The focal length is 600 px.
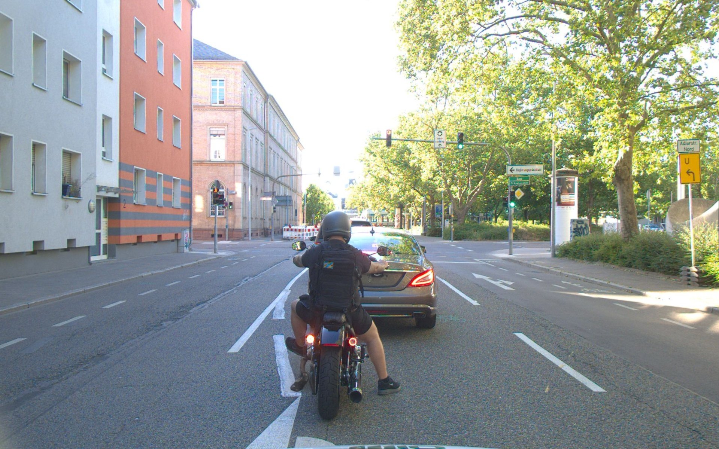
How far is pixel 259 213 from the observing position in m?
57.1

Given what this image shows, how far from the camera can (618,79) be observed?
17953mm

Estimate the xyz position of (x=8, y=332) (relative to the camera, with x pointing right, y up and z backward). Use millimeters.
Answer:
(-5178, -1545, -8775)

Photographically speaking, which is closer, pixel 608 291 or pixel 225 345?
pixel 225 345

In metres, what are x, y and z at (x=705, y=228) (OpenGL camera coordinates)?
(9.21, -0.19, -16.38)

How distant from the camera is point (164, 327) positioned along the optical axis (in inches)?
358

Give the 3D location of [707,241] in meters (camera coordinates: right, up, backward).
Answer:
(8.80, -0.50, -15.53)

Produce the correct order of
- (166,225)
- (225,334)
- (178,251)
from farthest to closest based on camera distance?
(178,251)
(166,225)
(225,334)

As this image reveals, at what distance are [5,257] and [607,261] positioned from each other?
61.1 feet

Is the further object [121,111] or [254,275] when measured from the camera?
[121,111]

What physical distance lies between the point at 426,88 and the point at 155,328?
16.8 m

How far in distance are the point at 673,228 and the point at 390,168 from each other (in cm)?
5943

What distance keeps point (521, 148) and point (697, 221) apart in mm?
33080

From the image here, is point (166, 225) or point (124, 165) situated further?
point (166, 225)

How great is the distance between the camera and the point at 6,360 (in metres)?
7.03

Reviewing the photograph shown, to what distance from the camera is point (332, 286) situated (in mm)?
4885

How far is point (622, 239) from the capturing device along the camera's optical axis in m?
21.0

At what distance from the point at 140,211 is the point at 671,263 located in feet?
61.4

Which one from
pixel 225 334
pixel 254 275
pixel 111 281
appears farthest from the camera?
pixel 254 275

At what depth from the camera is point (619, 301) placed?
12.5m

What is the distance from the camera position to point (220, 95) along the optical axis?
5496cm

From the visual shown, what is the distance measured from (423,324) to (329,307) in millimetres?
4206

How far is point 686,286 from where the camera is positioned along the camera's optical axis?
48.4 feet
